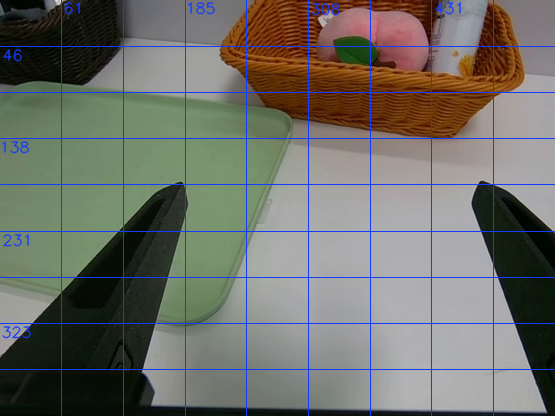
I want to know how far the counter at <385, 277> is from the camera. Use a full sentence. The camera sees the counter at <385, 277> at a depth of 29.5 centimeters.
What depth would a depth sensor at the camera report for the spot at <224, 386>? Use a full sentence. In this image, the depth of the spot at <224, 386> is roughly 24.5 centimeters.
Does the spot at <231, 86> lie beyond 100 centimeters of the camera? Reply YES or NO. NO
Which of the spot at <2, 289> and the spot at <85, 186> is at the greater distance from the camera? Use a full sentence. Of the two, the spot at <2, 289> and the spot at <85, 186>, the farther is the spot at <85, 186>.
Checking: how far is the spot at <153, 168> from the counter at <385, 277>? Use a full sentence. From the spot at <153, 168> to the counter at <385, 277> it is 25.5 centimeters.
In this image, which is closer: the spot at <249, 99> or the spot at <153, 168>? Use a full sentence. Between the spot at <249, 99> and the spot at <153, 168>, the one more in the foreground is the spot at <153, 168>.
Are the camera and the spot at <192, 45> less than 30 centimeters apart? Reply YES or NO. NO
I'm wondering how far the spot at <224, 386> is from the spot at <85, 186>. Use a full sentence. The 3D distance between the spot at <85, 186> and the spot at <224, 386> comes to 25.0 centimeters.
